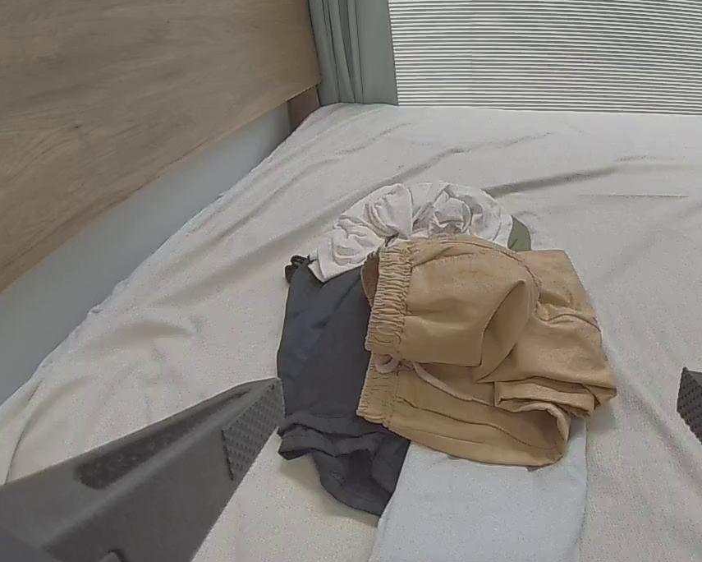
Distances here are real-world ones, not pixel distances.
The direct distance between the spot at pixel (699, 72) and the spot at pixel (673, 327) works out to 1385mm.
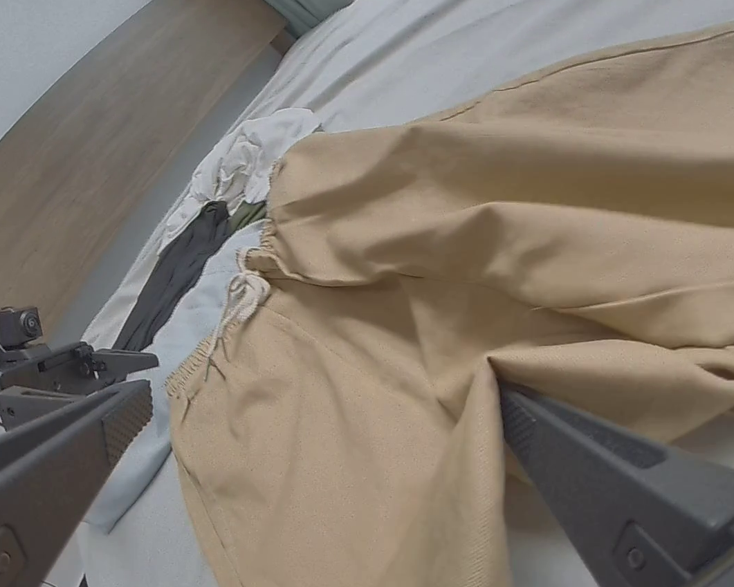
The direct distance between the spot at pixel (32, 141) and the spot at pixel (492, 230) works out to 1035mm.
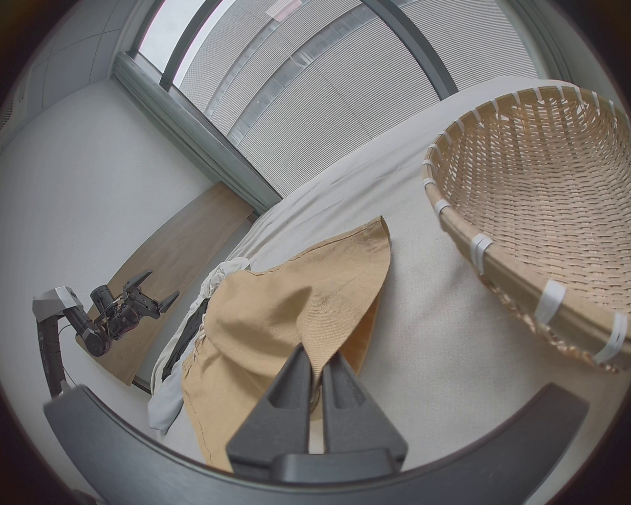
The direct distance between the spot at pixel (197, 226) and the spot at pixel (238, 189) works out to 453mm.
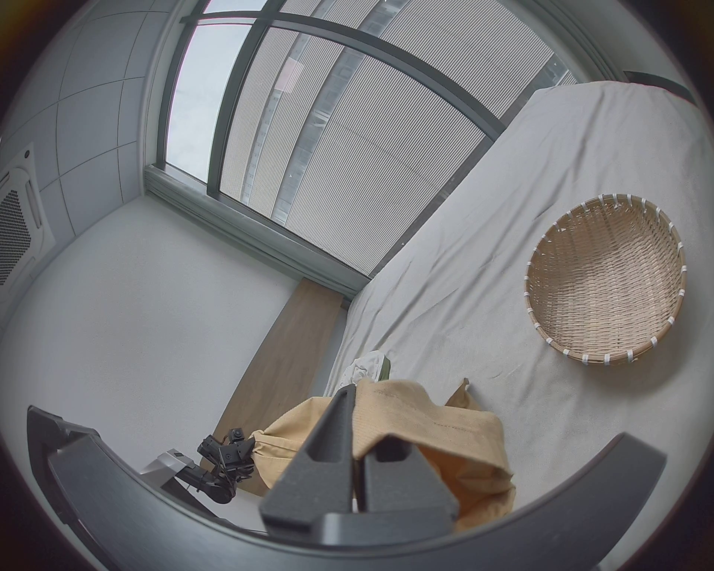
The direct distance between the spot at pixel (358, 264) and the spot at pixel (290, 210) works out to 691mm.
